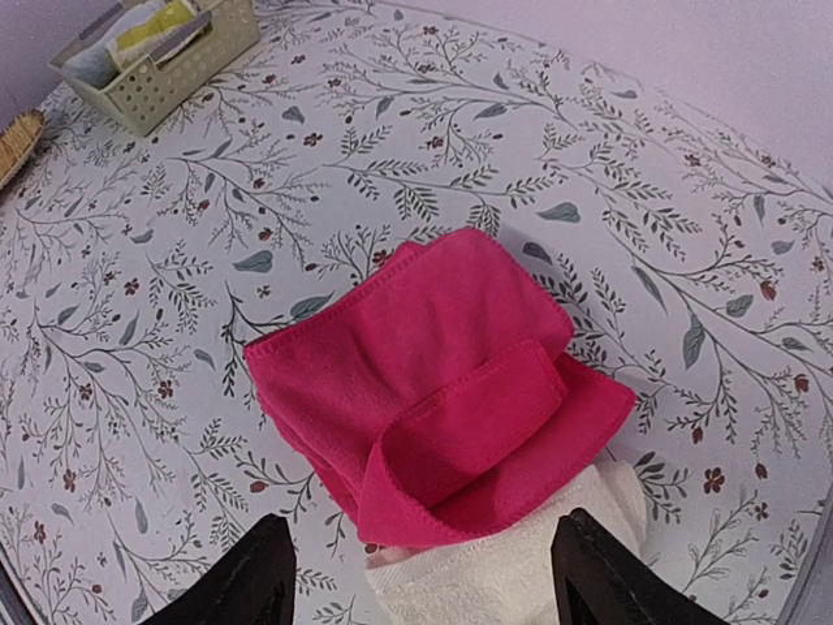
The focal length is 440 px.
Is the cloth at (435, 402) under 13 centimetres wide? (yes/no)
no
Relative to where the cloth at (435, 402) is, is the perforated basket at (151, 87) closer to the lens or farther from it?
farther
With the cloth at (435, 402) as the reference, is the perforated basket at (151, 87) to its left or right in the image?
left
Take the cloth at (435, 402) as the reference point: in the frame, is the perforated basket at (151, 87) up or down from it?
up
